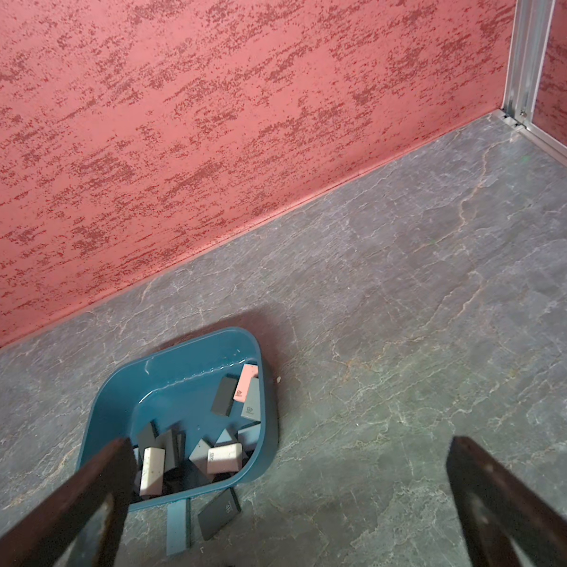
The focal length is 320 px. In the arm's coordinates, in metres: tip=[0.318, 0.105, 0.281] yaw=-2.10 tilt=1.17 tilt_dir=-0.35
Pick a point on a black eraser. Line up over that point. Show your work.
Black eraser: at (221, 511)
Going straight down, the gripper lands at: (405, 519)
Error right in the image ≈ -0.188 m
Error up in the image ≈ 0.009 m
Image right, in the arm's axes = (cos(yaw), sin(yaw)) = (cos(-2.10), sin(-2.10)) = (-0.505, -0.863)
Image up, in the arm's axes = (-sin(yaw), cos(yaw)) = (0.863, -0.505)
Move = error right × image right + error up × image up = -0.188 × (-0.505, -0.863) + 0.009 × (0.863, -0.505) = (0.103, 0.158) m
New position = tip + move = (0.318, 0.105) + (0.103, 0.158) = (0.421, 0.263) m
Length of the move = √(0.103² + 0.158²) = 0.189 m
Lined up already (within 0.02 m)? 0.189 ≥ 0.02, so no
